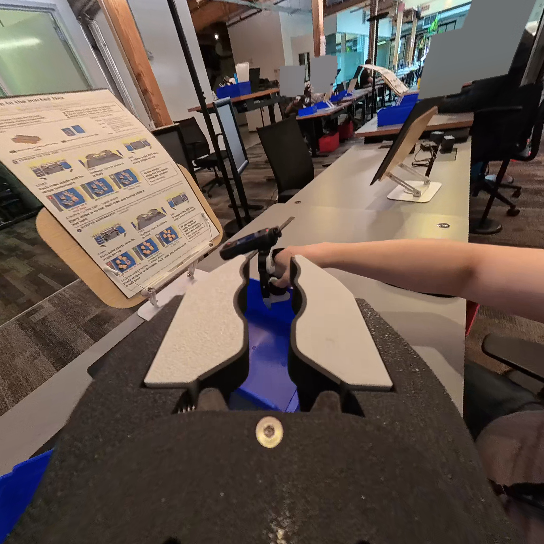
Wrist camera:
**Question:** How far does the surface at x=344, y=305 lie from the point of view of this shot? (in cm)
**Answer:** 9.1 centimetres

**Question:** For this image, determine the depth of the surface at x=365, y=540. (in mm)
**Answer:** 37 millimetres

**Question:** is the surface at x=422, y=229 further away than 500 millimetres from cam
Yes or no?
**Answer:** Yes

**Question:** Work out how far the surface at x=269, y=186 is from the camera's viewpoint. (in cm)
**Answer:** 358.0 centimetres

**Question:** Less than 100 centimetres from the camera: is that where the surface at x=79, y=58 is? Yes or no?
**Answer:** No

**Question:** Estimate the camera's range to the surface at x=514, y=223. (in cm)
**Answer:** 179.1 centimetres

